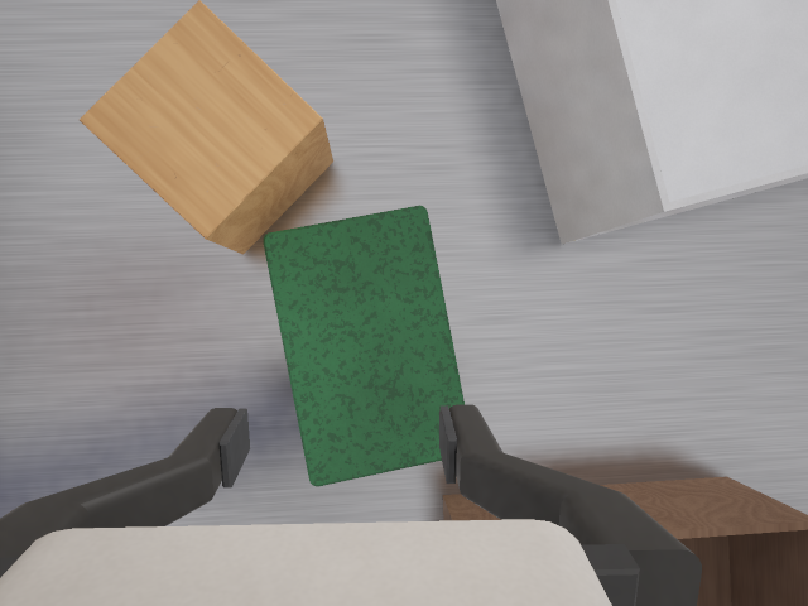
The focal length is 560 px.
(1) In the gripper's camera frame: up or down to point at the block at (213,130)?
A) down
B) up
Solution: B) up
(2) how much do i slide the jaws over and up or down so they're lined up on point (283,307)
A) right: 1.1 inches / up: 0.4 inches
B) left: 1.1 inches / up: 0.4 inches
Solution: B) left: 1.1 inches / up: 0.4 inches
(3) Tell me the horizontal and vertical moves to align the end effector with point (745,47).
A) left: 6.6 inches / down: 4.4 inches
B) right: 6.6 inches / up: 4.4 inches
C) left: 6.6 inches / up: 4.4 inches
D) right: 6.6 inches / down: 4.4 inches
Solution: B) right: 6.6 inches / up: 4.4 inches
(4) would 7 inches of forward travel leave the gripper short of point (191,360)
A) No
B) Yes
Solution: A) No
